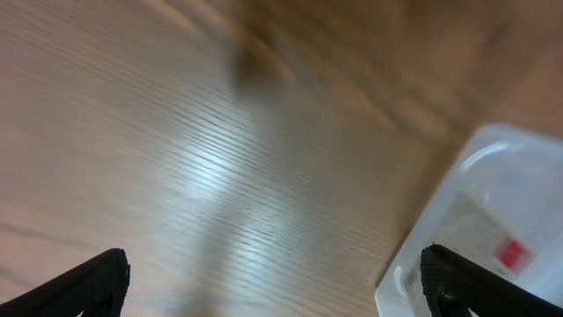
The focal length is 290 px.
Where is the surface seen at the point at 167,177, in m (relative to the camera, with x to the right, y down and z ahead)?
(-0.080, 0.012, 0.197)

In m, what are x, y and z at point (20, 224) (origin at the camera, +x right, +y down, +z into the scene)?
(-0.195, 0.048, 0.210)

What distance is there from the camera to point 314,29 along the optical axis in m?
0.16

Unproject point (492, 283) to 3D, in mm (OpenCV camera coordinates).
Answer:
(49, 29, 66)

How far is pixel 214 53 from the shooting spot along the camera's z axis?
167 mm

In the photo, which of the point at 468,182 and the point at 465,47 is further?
the point at 468,182

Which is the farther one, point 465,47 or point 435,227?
point 435,227

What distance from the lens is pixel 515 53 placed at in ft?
0.56

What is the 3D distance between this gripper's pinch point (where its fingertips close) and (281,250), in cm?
13.3

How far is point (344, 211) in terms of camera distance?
0.691ft

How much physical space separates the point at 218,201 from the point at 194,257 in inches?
2.22

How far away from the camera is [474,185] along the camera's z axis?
202mm

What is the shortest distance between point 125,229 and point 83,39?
132mm

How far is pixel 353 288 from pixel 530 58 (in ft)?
0.67

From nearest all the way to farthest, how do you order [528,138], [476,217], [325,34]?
1. [325,34]
2. [528,138]
3. [476,217]

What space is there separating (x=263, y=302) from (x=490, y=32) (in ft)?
0.83

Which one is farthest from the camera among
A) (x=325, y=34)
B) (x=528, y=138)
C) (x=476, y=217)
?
(x=476, y=217)

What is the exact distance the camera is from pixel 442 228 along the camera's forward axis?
0.20 m

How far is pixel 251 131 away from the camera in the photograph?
186 mm

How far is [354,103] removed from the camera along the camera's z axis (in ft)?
0.59

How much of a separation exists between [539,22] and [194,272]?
0.938ft

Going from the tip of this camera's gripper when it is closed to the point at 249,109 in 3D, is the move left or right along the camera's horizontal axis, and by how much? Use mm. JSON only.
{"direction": "left", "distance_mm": 20}

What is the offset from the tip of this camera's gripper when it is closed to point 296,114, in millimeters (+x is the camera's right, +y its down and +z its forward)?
(10, -62, 87)

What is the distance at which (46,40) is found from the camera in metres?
0.16

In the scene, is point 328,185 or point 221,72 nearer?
point 221,72

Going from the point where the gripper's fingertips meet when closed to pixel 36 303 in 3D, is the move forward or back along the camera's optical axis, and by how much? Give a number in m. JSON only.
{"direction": "back", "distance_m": 0.034}

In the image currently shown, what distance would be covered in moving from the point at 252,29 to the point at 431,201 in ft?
0.55
